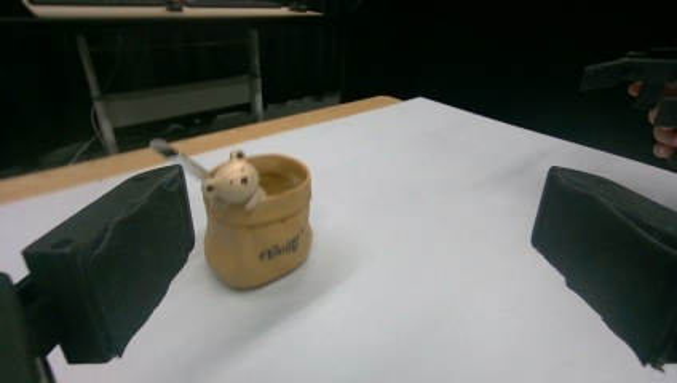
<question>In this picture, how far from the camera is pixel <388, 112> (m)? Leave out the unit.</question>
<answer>0.657</answer>
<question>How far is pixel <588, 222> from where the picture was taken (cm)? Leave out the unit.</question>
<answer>7.3</answer>
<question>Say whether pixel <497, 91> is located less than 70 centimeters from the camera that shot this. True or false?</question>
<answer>false</answer>
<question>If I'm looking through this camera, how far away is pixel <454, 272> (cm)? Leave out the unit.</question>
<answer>29.3</answer>
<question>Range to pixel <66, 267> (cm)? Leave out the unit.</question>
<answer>5.3</answer>
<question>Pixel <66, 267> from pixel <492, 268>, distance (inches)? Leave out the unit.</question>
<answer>12.1</answer>
